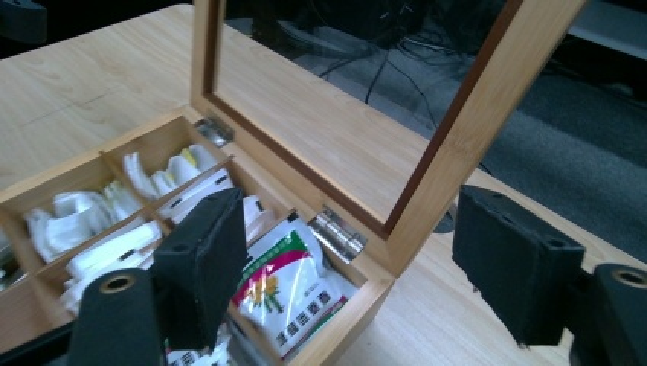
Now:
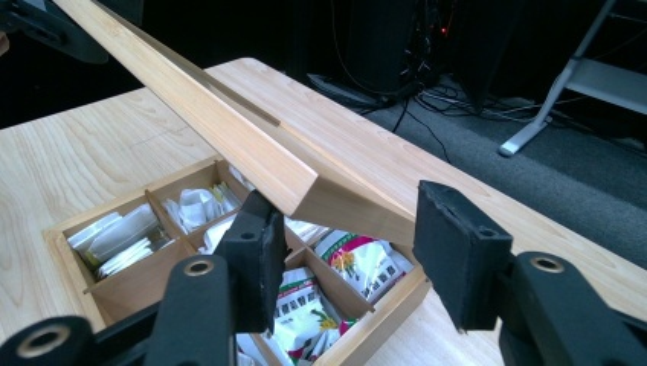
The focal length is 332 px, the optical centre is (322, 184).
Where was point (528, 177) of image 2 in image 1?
[513, 129]
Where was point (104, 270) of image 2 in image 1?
out of view
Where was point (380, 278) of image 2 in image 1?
[310, 309]
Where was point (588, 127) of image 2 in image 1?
[577, 72]
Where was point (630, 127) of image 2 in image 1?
[621, 71]
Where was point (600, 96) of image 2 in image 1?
[593, 39]
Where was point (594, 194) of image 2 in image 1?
[578, 145]
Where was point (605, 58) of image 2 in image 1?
out of view
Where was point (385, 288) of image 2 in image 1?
[315, 323]
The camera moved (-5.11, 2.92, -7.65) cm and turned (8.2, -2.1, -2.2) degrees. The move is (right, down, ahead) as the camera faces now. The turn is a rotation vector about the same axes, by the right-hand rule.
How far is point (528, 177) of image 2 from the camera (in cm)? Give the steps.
Same point in image 1: (513, 129)
Lens distortion: small
Corrected for the turn = (513, 129) rotated by (-8.2, 2.1, 2.2) degrees = (528, 184)
Disparity in y = 184 − 177 = 7 px, too small to triangulate
Estimated depth ≈ 147.7 cm
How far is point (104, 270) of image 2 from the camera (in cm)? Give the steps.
Same point in image 1: out of view, so can't triangulate
Estimated depth ≈ 25.9 cm
